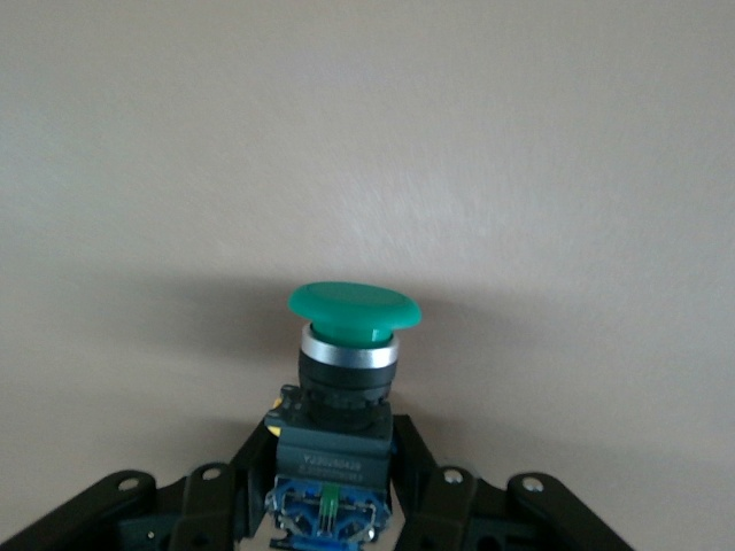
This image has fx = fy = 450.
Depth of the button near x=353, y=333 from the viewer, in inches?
5.1 inches.
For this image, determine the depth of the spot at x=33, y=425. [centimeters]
17.8 centimeters.
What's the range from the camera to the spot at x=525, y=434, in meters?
0.171 meters.
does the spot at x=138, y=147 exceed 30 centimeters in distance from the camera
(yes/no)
No.
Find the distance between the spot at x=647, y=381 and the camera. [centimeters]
16.9 centimeters.
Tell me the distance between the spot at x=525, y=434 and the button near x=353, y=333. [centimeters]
8.9 centimeters.
